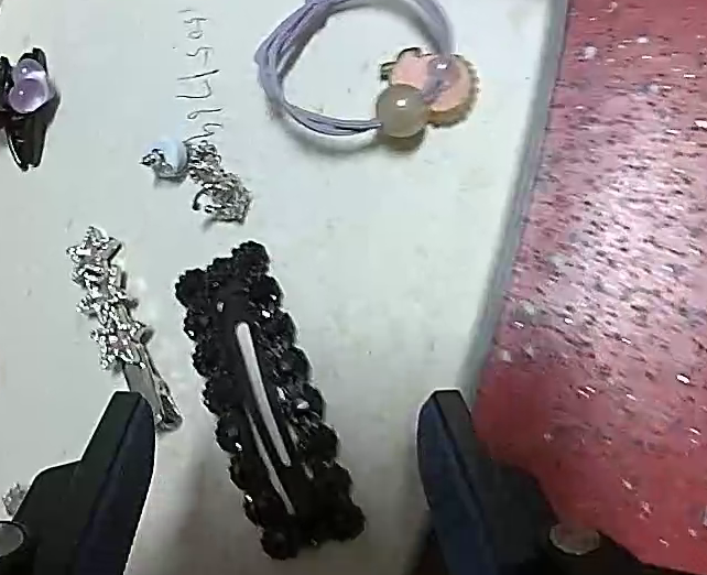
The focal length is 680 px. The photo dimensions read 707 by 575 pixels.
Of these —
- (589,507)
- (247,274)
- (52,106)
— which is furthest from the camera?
(52,106)

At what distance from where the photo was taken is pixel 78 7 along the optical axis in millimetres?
209

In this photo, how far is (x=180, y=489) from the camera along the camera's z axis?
17.7cm

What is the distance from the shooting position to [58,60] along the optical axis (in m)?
0.21

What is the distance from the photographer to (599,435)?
15.6 centimetres

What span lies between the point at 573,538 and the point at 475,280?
0.09m

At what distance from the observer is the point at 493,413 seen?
0.16 meters

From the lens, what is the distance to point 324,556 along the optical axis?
0.17 meters

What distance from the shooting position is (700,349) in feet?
0.50

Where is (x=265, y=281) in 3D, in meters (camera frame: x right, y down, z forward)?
(-0.022, -0.001, 0.173)

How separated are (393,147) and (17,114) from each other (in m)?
0.12

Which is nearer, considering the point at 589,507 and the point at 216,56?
the point at 589,507

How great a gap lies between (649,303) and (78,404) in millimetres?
160

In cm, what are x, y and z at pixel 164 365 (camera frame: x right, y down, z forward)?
(-5.2, 2.2, 18.3)

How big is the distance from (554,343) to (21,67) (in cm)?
17.8

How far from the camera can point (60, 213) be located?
7.79 inches

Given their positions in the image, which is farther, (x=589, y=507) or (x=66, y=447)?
(x=66, y=447)

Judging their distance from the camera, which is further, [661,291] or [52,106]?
[52,106]

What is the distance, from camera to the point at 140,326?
7.25 inches

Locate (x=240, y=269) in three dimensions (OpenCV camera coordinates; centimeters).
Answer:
(-2.9, -0.5, 17.6)

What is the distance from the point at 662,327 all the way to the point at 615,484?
0.04 m

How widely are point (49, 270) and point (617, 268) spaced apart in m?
0.16

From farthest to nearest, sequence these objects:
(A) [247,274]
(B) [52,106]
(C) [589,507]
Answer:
(B) [52,106]
(A) [247,274]
(C) [589,507]
